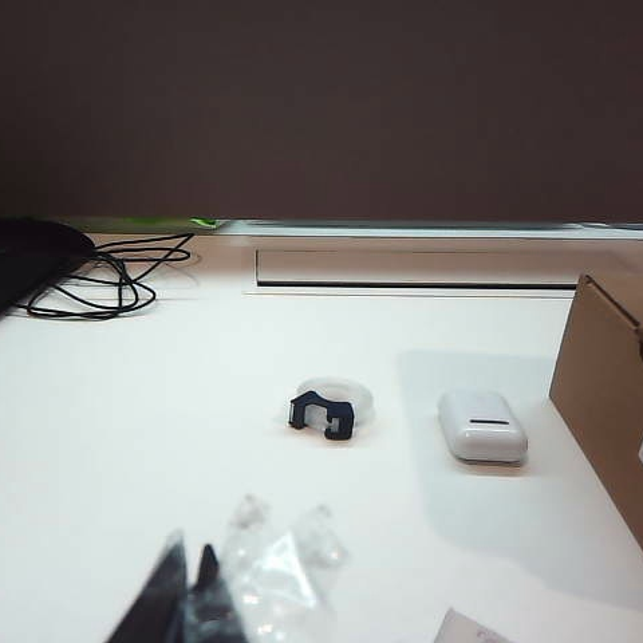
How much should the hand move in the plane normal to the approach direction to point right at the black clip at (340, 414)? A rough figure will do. right 6 centimetres, down 15 centimetres
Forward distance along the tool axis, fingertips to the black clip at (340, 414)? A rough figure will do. 23 centimetres
